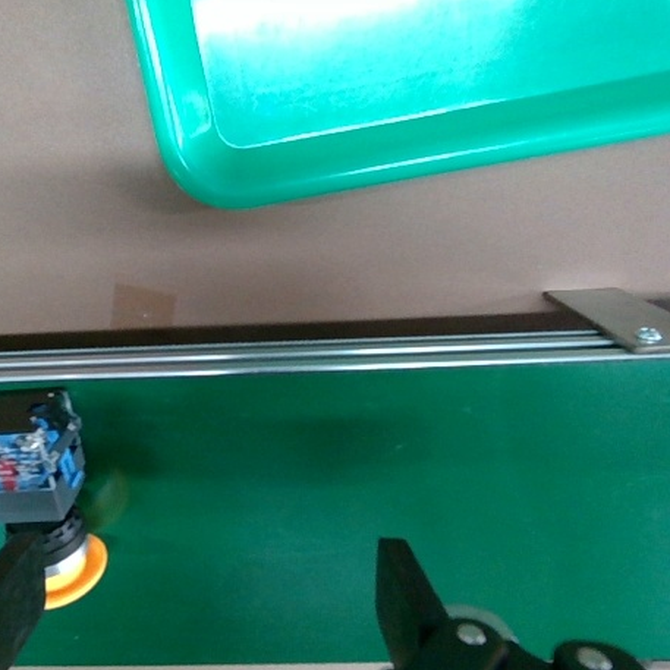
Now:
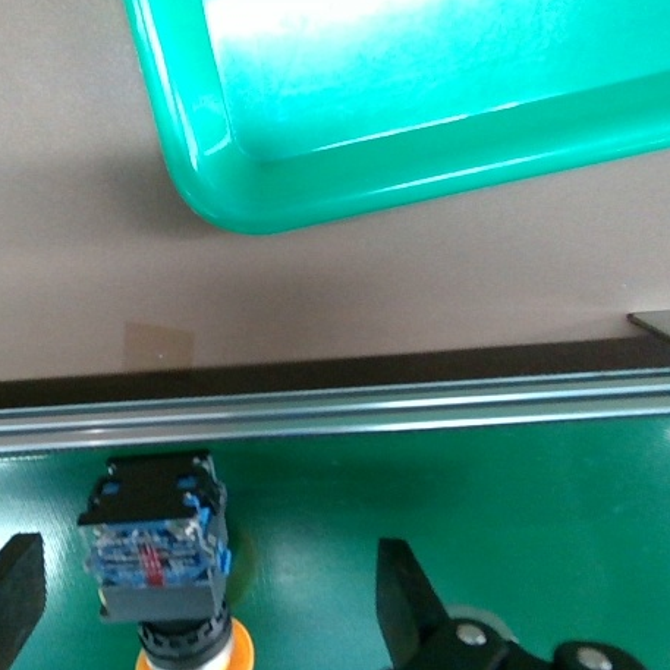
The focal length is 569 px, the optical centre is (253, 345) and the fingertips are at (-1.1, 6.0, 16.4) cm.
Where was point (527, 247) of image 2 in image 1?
[459, 230]
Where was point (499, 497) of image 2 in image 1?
[424, 434]
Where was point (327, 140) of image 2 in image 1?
[294, 131]
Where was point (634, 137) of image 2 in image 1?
[547, 139]
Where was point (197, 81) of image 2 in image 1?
[185, 77]
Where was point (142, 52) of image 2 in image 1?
[141, 49]
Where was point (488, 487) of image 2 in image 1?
[415, 424]
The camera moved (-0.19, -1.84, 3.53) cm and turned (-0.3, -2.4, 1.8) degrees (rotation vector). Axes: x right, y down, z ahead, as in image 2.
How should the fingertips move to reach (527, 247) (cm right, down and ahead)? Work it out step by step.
Match in image 1: (459, 230)
Lens distortion: small
Corrected for the turn = (459, 230) rotated by (0.3, 2.4, -1.8) degrees = (483, 218)
Disparity in x = 483 - 527 = -44 px
Pixels from centre = 483 - 253 = 230 px
Depth = (focal length * move right - pixels from centre * move ahead) / disparity = (569 * (-0.19) - 230 * 3.53) / (-44) = (-108.11 - 811.9) / (-44) = -920.01 / (-44) = 20.9 cm
Right of the camera = (x - centre x) * depth / focal length = (527 - 253) * 20.9 / 569 = 10.1 cm
Down from the camera = (y - centre y) * depth / focal length = (247 - 345) * 20.9 / 569 = -3.6 cm
Offset = (right, down, depth) - fingertips = (10.1, -3.6, 20.9) - (-1.1, 6.0, 16.4) = (11.2, -9.6, 4.5) cm
Between the fingers? no
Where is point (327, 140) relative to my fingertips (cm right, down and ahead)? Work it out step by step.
Match in image 1: (294, 131)
Lens distortion: small
Corrected for the turn = (294, 131) rotated by (0.3, 2.4, -1.8) degrees = (311, 125)
Disparity in x = 311 - 327 = -16 px
Pixels from centre = 311 - 253 = 58 px
Depth = (focal length * move right - pixels from centre * move ahead) / disparity = (569 * (-0.19) - 58 * 3.53) / (-16) = (-108.11 - 204.74) / (-16) = -312.85 / (-16) = 19.6 cm
Right of the camera = (x - centre x) * depth / focal length = (327 - 253) * 19.6 / 569 = 2.5 cm
Down from the camera = (y - centre y) * depth / focal length = (140 - 345) * 19.6 / 569 = -7.1 cm
Offset = (right, down, depth) - fingertips = (2.5, -7.1, 19.6) - (-1.1, 6.0, 16.4) = (3.6, -13.1, 3.2) cm
Between the fingers? no
